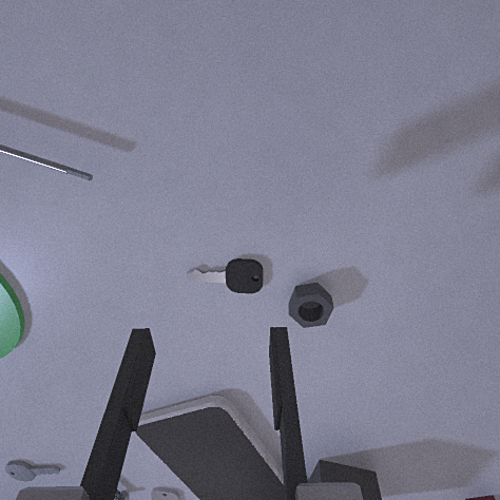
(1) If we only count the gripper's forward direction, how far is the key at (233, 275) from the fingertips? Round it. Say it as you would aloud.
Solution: two inches
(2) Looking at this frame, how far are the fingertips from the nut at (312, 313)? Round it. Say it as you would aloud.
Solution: three inches
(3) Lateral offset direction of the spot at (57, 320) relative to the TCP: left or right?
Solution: left
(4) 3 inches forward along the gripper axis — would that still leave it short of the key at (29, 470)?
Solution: no
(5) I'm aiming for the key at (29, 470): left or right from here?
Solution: left
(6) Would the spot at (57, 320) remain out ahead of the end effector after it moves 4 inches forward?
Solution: no
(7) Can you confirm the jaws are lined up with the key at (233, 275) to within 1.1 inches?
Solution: yes
